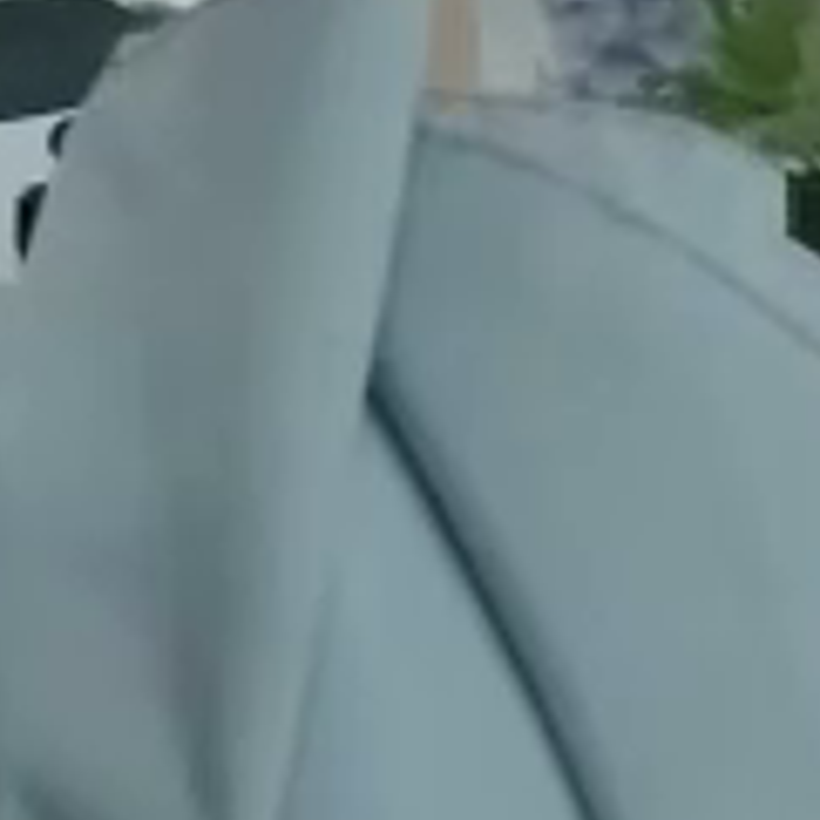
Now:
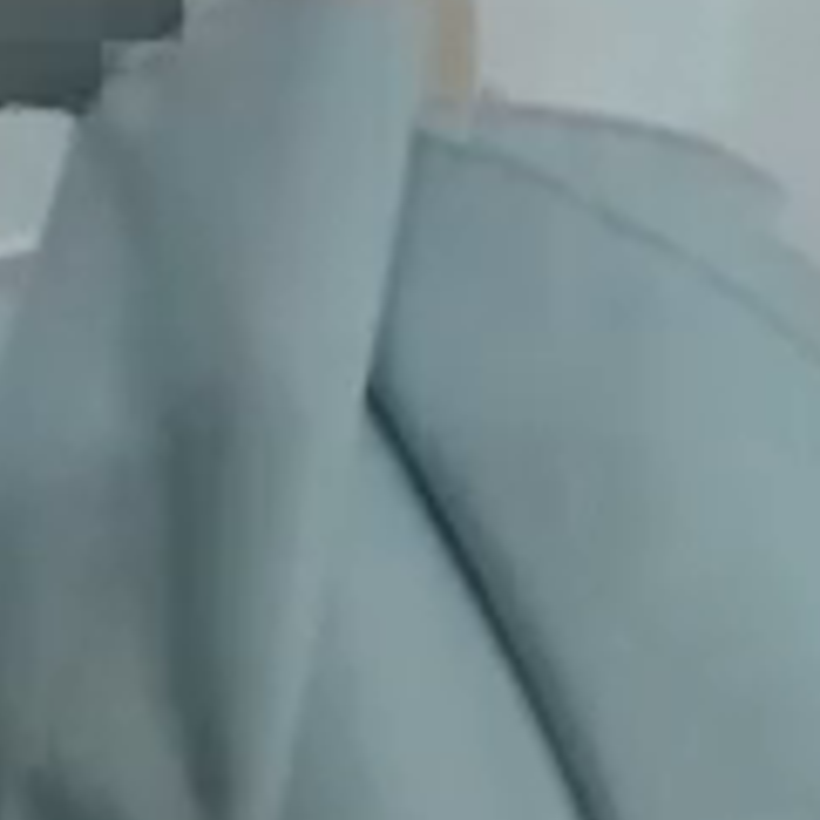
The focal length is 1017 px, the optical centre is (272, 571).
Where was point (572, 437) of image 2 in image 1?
moved
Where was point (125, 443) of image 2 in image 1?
moved
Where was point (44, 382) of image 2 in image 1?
moved
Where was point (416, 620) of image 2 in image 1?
moved
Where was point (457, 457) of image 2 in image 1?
moved
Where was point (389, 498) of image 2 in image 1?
moved
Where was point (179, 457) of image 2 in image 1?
moved
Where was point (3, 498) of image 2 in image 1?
moved
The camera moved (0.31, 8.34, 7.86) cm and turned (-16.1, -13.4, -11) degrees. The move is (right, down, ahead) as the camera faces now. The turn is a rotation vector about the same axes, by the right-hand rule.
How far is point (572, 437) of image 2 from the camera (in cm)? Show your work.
Same point in image 1: it moved, so can't triangulate
Depth ≈ 7.2 cm
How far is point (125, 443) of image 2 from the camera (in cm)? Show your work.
Same point in image 1: it moved, so can't triangulate
Depth ≈ 7.5 cm
